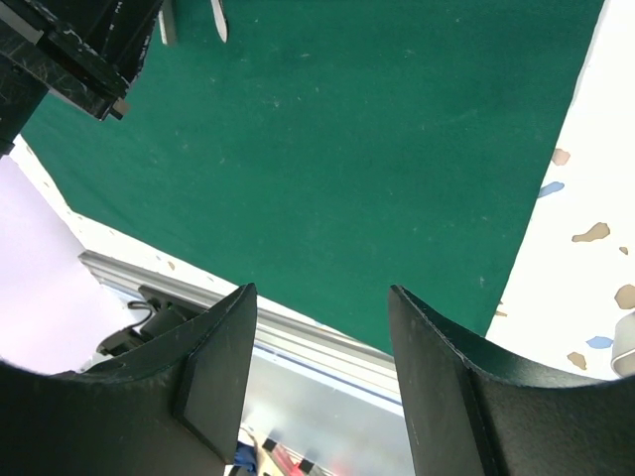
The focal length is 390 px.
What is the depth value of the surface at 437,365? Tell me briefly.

Roughly 8.4 cm.

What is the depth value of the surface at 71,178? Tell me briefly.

Roughly 51.8 cm.

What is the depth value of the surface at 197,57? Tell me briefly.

Roughly 26.2 cm.

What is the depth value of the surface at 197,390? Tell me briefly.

Roughly 8.0 cm.

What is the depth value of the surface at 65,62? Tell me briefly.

Roughly 18.3 cm.

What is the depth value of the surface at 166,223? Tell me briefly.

Roughly 45.8 cm.

